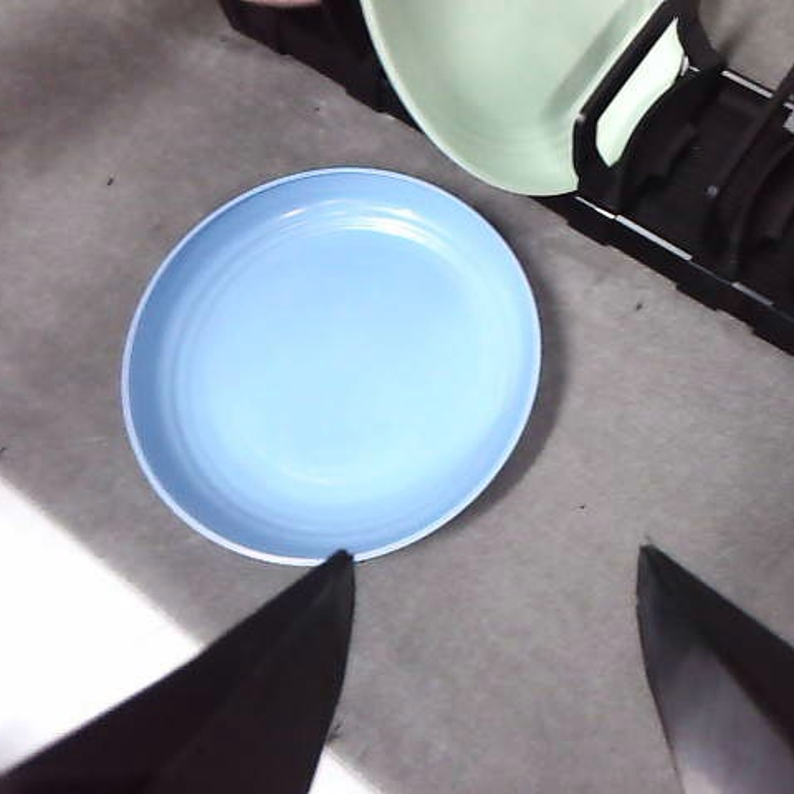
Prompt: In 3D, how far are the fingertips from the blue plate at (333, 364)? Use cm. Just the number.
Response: 26.8

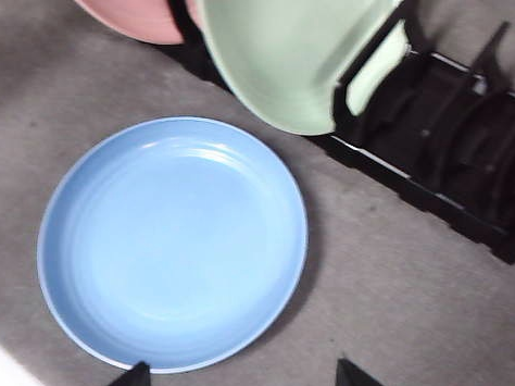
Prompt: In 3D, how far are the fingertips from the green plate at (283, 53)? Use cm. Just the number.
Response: 29.6

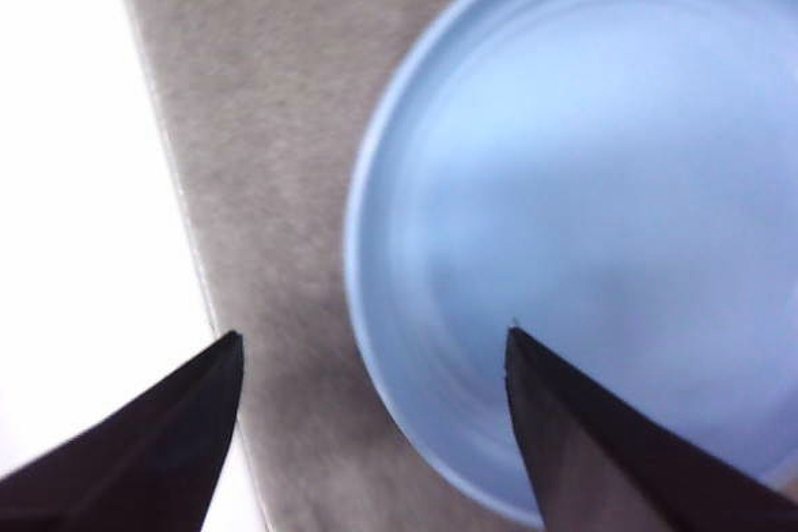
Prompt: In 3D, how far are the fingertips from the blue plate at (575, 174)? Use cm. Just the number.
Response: 10.5

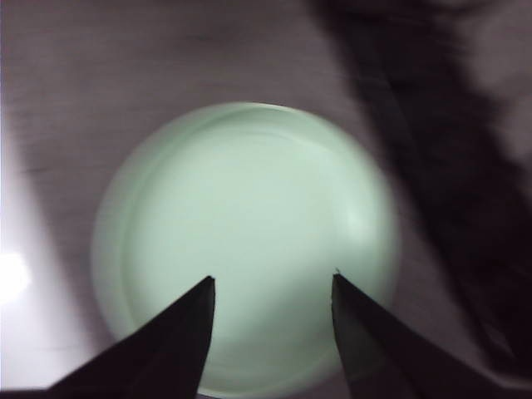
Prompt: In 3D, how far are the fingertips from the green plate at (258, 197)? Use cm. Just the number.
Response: 17.3

